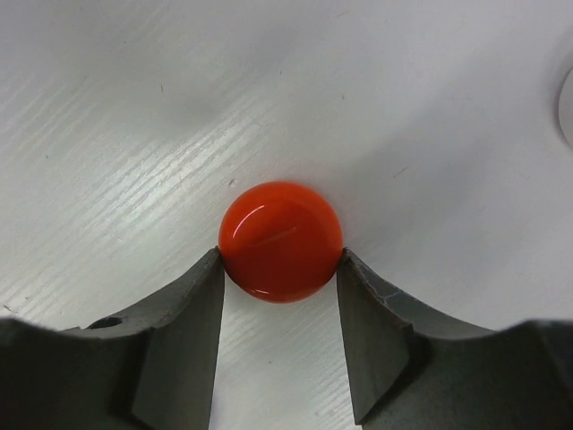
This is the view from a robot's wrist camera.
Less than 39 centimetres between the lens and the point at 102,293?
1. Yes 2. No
1
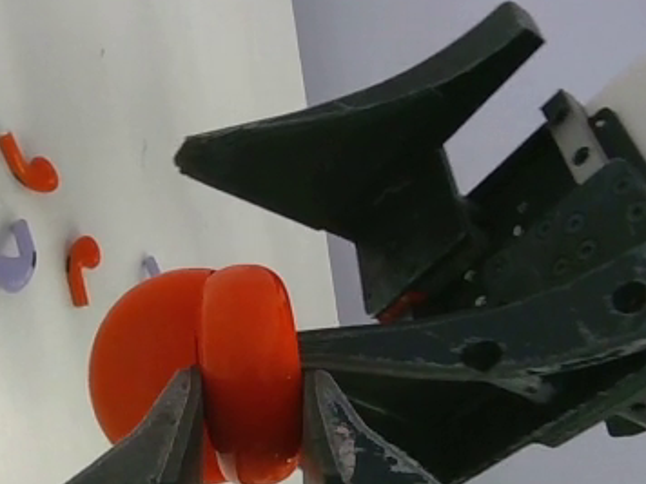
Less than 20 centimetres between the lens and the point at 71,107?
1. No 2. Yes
1
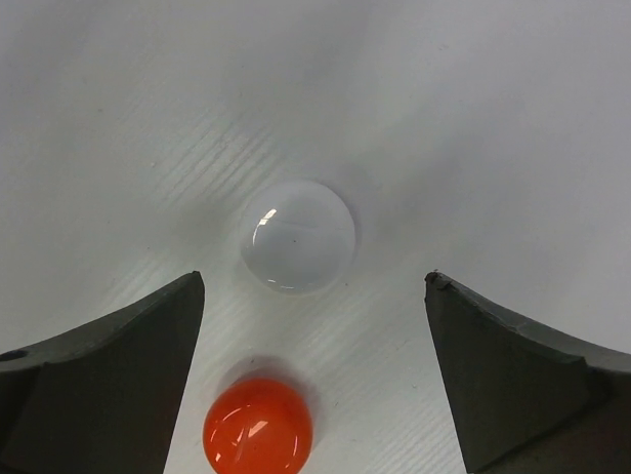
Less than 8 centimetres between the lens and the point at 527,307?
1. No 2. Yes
1
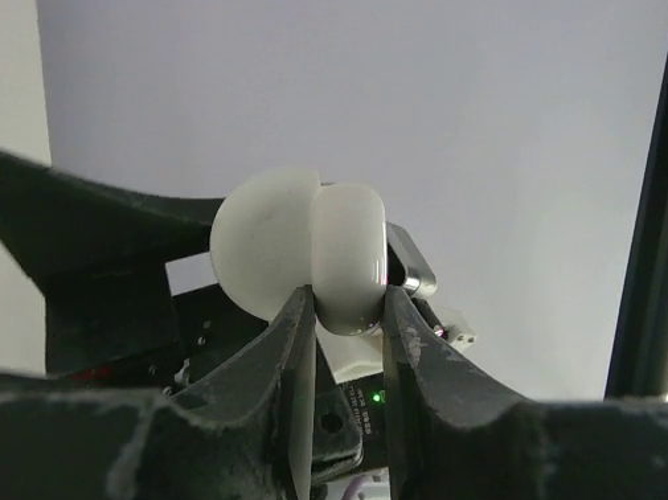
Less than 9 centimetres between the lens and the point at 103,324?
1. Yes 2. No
2
